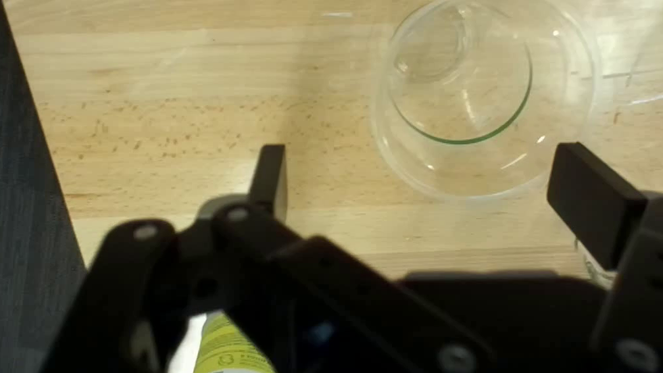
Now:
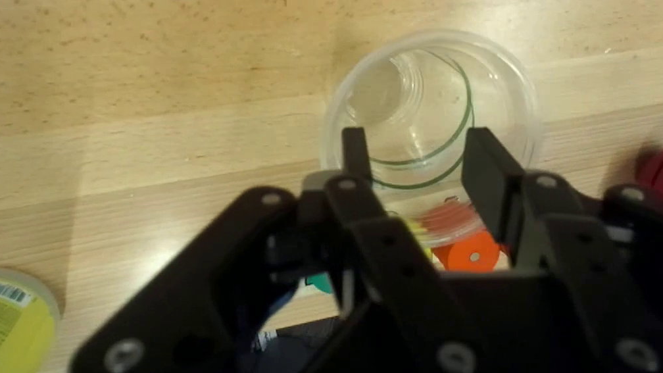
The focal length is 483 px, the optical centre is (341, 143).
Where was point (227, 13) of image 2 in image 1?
[467, 134]
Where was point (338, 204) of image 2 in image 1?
on the gripper
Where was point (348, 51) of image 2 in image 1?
hidden
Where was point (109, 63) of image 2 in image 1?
[366, 165]
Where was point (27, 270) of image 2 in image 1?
hidden
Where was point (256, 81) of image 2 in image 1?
[477, 186]
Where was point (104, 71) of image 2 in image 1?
[361, 171]
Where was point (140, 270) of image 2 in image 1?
hidden
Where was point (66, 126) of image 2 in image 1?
[324, 207]
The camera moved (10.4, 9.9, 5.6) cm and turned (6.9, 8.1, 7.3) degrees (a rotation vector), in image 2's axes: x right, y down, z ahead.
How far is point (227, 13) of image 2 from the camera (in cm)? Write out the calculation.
Same point in image 1: (467, 134)
Lens distortion: small
With the camera's turn undone = (467, 134) rotated by (-6.9, -8.1, -7.3) degrees = (398, 180)
Shift in x = 398 - 227 = 171 px
Pixels from centre = 398 - 341 = 57 px
Depth = (focal length * move right - pixels from centre * move ahead) / shift = (483 * 10.4 - 57 * 5.6) / 171 = (5023.2 - 319.2) / 171 = 4704 / 171 = 27.5 cm
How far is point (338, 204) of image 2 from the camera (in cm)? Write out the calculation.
Same point in image 1: it moves with the camera, so can't triangulate
Depth by eye ≈ 11.5 cm
